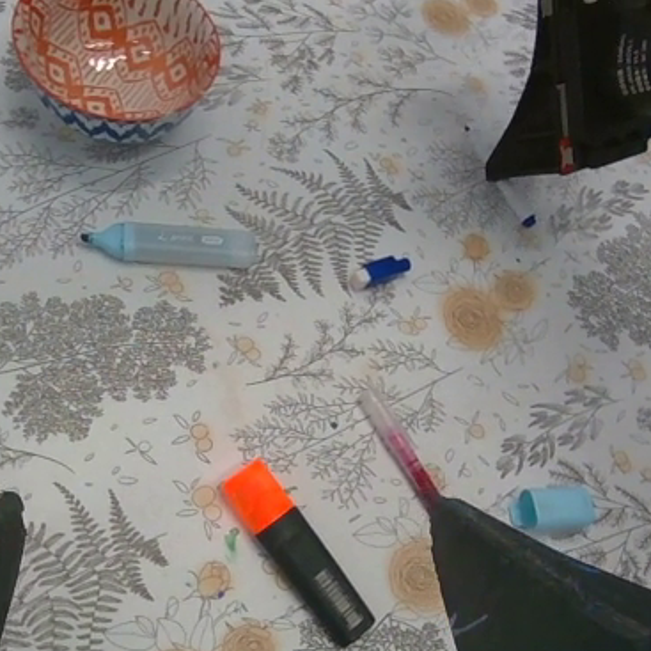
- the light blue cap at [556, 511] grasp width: 3 centimeters
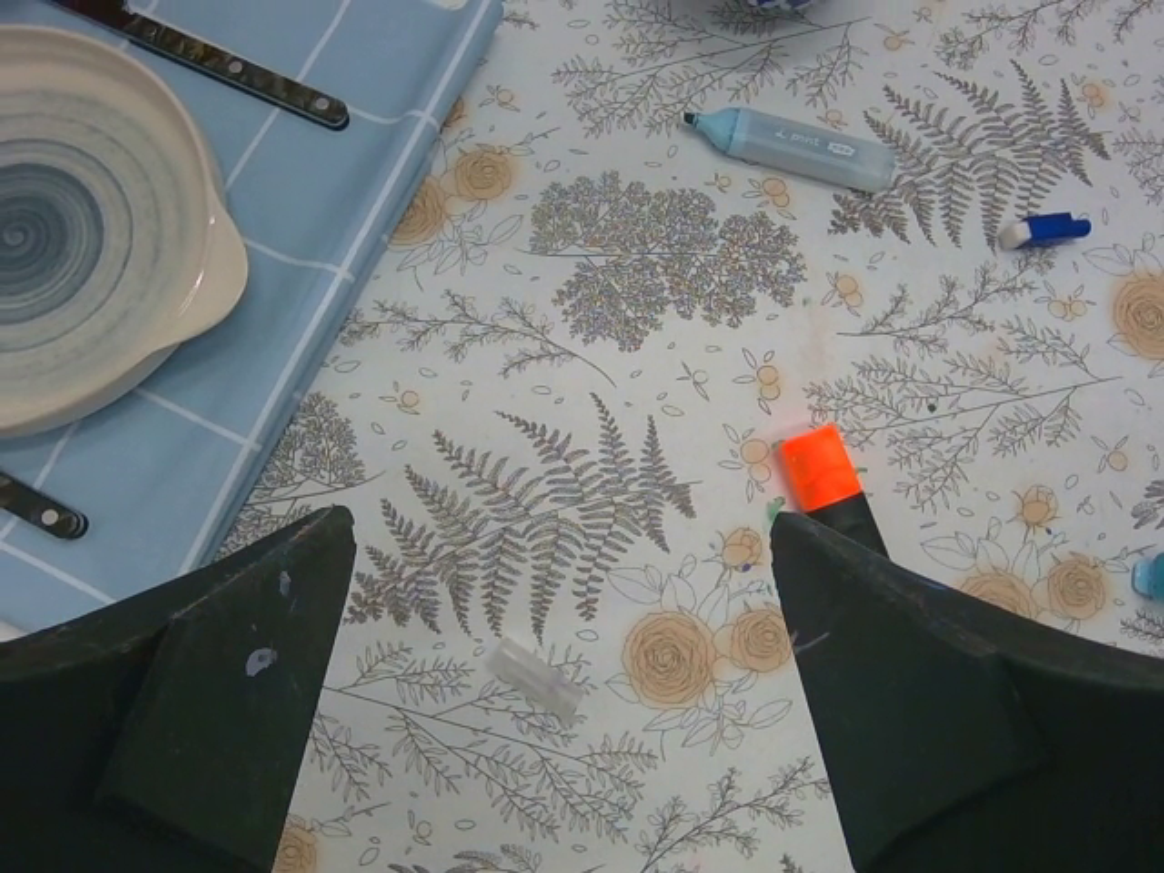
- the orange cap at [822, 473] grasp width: 3 centimeters
